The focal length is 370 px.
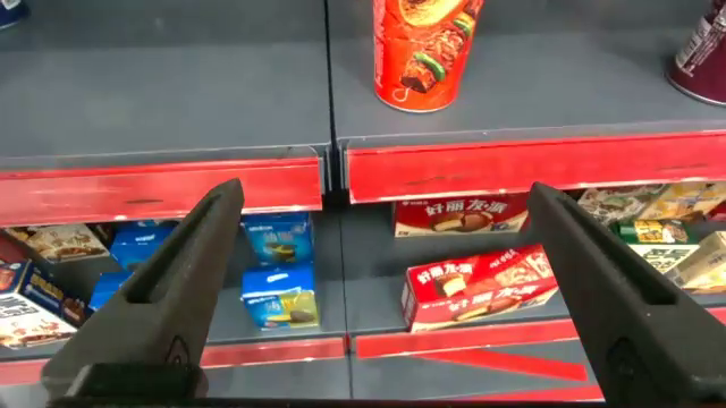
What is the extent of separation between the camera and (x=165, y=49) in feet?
1.108

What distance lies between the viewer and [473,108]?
0.285 meters

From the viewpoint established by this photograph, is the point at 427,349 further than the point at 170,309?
Yes

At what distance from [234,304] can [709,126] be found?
24.81 inches

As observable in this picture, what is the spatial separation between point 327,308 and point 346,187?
0.406 metres

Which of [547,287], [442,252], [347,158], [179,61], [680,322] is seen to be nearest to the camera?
[680,322]

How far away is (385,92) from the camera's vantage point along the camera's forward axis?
280mm

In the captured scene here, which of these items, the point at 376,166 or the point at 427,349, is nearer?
the point at 376,166

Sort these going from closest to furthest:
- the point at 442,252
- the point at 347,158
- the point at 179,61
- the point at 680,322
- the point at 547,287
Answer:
the point at 680,322 < the point at 347,158 < the point at 179,61 < the point at 547,287 < the point at 442,252

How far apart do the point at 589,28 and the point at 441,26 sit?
22.0 cm

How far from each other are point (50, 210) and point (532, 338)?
2.207 feet

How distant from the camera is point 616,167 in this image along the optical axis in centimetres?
28.2

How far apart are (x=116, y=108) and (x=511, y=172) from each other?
30.8cm

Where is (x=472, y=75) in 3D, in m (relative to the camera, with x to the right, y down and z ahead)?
(0.093, -0.108, 0.311)

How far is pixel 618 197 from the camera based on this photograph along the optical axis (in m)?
0.560

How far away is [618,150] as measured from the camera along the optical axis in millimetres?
274

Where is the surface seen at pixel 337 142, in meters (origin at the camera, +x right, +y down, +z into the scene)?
(-0.017, -0.044, 0.265)

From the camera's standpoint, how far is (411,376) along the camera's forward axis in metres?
0.763

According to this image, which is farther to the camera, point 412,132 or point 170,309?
point 412,132

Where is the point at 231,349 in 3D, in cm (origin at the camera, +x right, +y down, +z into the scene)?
(-20.9, 23.6, 59.5)

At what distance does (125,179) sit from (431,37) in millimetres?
227

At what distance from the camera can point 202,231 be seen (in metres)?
0.095

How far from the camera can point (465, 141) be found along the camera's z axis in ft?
0.876
